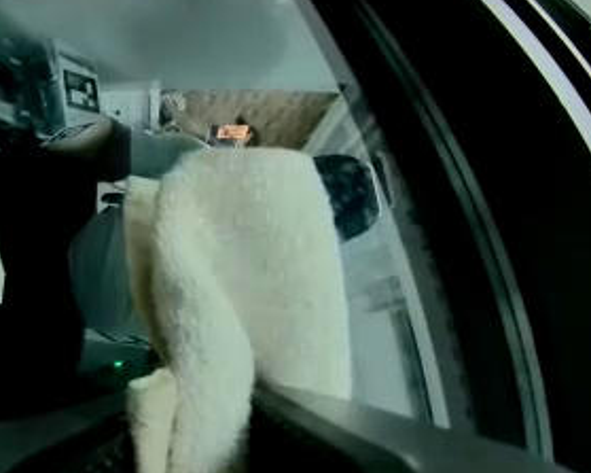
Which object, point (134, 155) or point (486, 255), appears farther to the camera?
point (134, 155)

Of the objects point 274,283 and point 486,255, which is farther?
point 486,255

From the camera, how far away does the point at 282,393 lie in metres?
0.090

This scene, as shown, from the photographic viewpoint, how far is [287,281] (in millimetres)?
105

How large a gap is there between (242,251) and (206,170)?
29 millimetres

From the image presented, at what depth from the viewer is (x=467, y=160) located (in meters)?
0.224

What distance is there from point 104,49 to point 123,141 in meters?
0.178

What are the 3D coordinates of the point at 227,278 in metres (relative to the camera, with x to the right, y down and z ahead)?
(-0.021, 0.013, 0.097)

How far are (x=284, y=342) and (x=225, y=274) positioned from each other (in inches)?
1.17

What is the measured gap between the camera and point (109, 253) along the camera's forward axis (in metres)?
0.513

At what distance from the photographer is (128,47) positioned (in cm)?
45.9

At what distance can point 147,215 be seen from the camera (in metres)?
0.097

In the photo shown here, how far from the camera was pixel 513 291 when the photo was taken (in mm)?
196

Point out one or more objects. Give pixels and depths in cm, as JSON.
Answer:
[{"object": "cloth", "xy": [225, 321], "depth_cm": 9.2}]

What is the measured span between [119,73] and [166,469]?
25.63 inches

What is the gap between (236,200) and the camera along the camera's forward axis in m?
0.100

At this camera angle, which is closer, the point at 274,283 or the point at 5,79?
the point at 274,283

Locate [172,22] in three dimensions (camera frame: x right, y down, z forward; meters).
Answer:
(-0.188, -0.357, 0.439)
